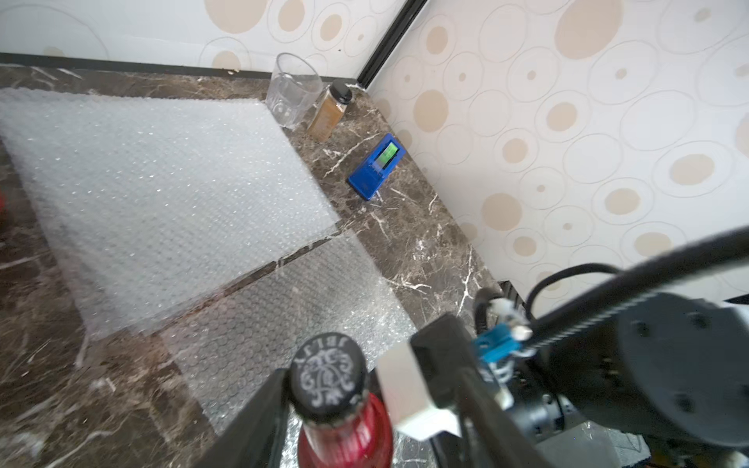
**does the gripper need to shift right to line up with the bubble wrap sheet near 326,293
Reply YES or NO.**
NO

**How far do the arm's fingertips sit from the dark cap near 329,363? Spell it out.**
two centimetres

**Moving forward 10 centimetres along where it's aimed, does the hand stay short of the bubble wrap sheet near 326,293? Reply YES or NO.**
YES

